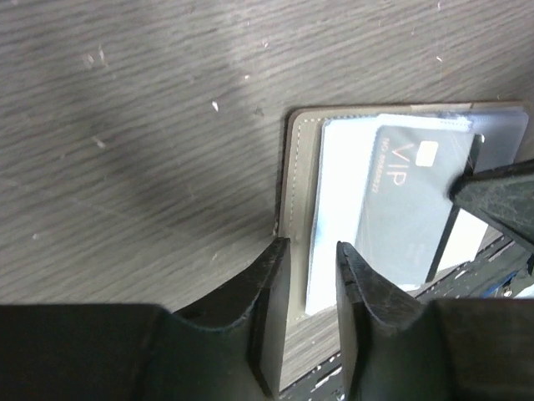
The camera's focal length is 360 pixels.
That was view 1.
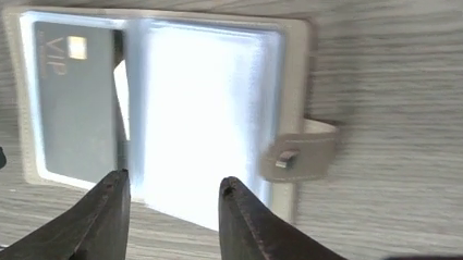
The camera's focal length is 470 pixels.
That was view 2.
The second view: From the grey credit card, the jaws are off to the right as seen in the photo.
